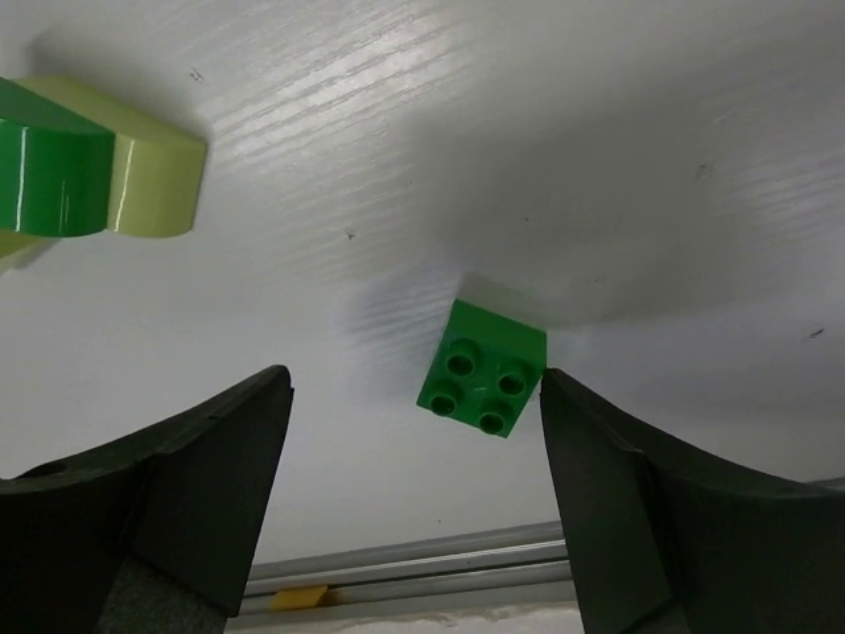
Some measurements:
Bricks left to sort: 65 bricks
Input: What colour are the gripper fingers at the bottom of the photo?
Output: The gripper fingers are black.
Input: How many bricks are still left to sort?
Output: There are 65 bricks left to sort.
Input: Need depth of the dark green brick near (482, 385) from the camera. Measure in millimetres.
Output: 156 mm.
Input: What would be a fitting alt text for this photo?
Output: A robot gripper's fingers on either side of a green toy brick on a pale surface, with green and yellowish blocks at the left edge.
Input: Give me the width of the dark green brick near (482, 385), please. Measure in millimetres.
Output: 31 mm.
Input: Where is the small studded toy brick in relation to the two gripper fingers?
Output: The studded toy brick is between the two gripper fingers, next to the tip of the right one.
